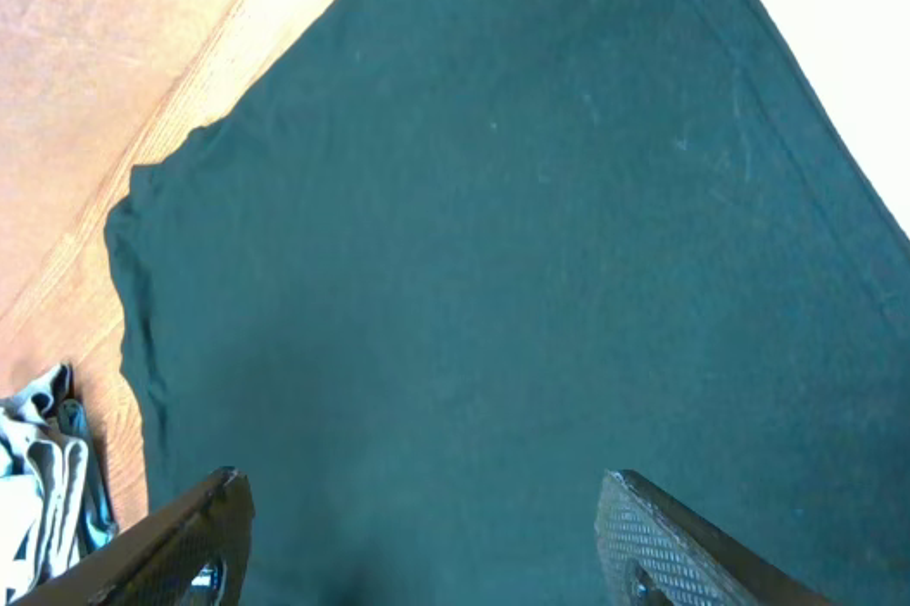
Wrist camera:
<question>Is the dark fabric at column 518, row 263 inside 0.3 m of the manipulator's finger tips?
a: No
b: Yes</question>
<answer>b: Yes</answer>
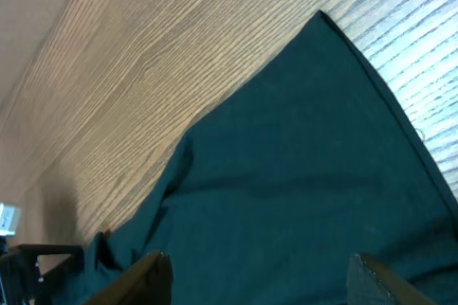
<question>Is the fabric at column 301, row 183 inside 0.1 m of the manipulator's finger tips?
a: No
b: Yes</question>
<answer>a: No</answer>
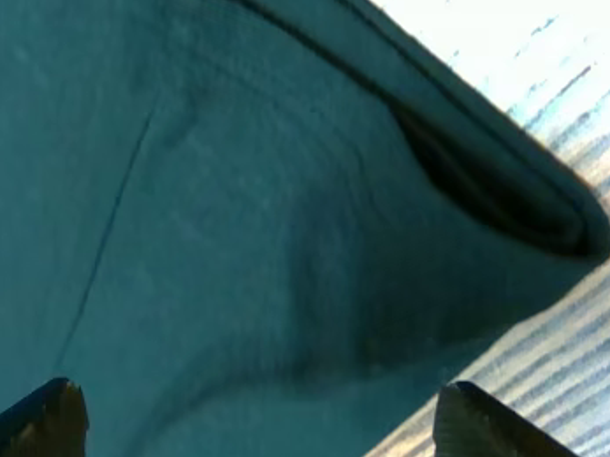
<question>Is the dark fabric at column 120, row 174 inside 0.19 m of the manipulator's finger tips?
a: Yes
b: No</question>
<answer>a: Yes</answer>
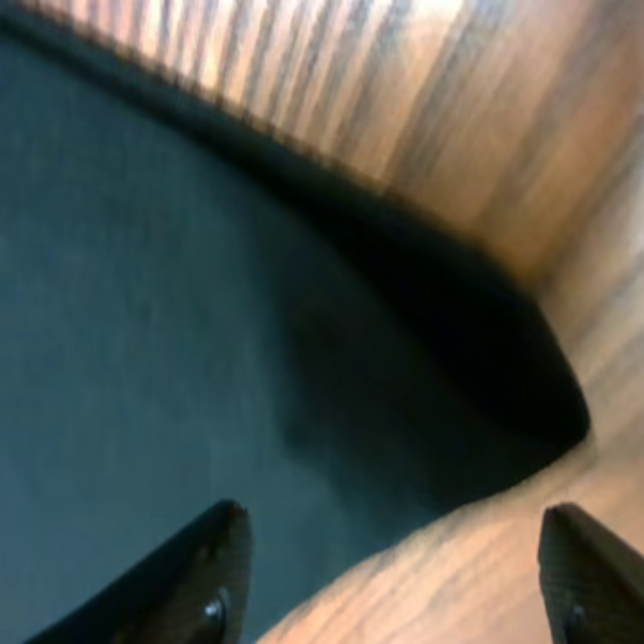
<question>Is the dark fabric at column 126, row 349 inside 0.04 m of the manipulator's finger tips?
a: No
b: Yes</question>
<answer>a: No</answer>
